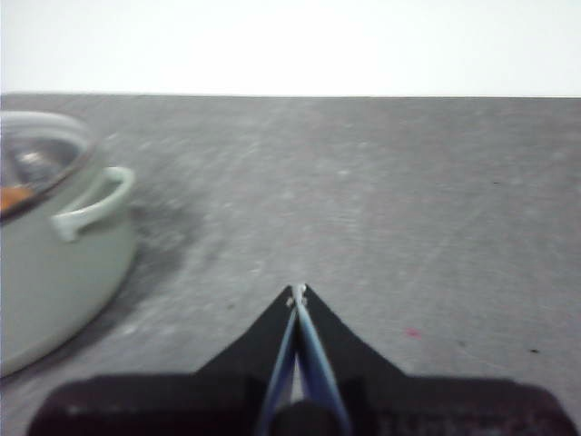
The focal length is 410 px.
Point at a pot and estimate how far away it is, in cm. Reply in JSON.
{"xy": [67, 229], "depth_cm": 29.7}
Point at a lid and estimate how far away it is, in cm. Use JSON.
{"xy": [45, 145], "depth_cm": 40.8}
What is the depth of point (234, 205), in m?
0.502
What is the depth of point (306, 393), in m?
0.121
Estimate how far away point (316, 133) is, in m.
0.647
